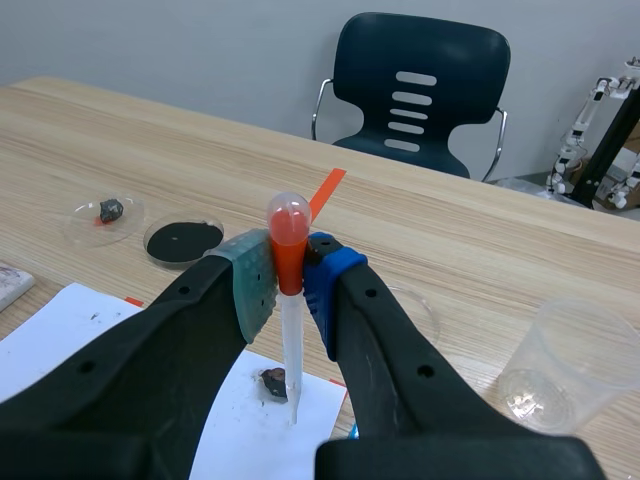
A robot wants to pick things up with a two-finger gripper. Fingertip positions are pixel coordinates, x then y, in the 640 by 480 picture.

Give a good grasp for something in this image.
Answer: [[110, 232], [123, 197]]

